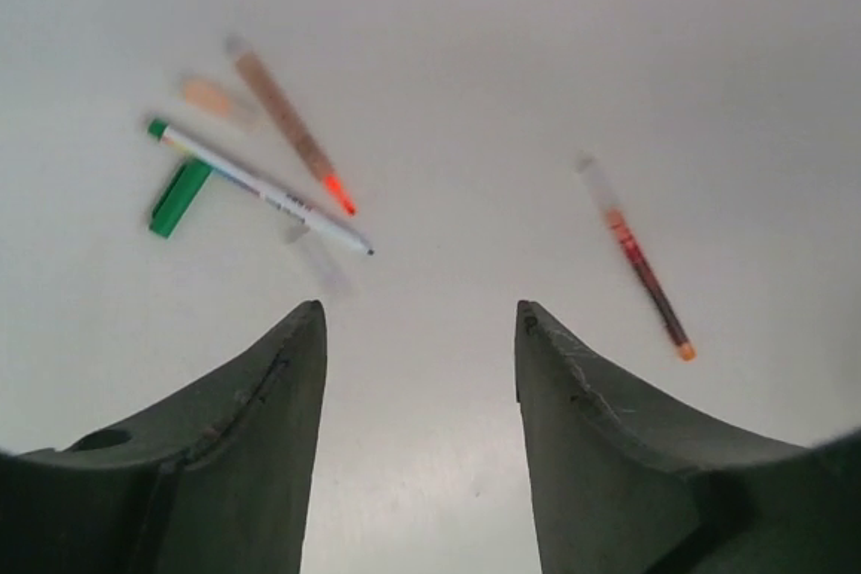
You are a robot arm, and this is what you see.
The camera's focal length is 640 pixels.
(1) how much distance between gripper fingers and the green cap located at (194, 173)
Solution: 219 mm.
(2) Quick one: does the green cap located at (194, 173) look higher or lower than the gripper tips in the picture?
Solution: Higher.
